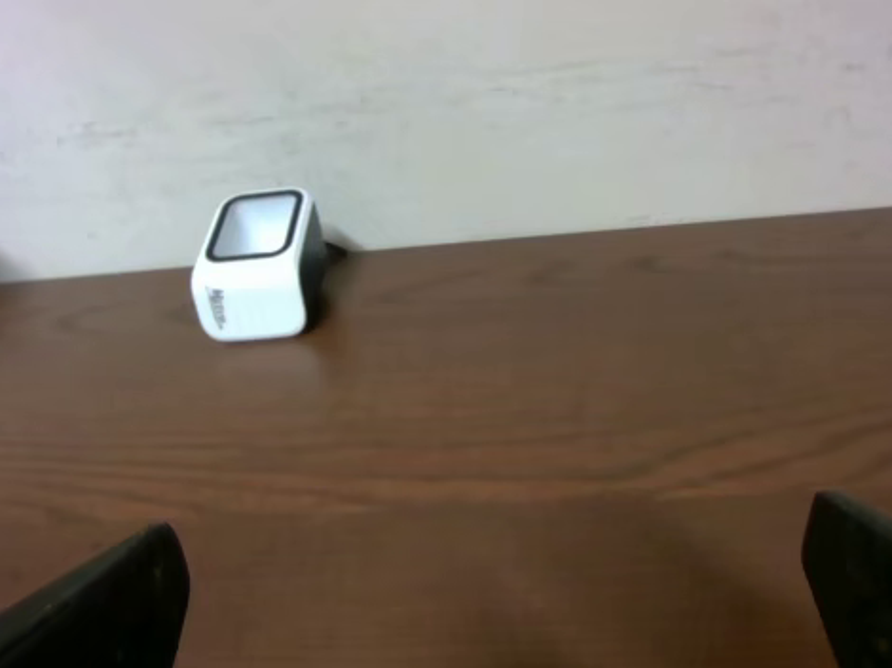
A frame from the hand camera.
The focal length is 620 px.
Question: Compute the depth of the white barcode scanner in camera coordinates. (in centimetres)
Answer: 46.9 cm.

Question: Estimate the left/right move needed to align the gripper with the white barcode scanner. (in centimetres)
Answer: Left 16.7 cm.

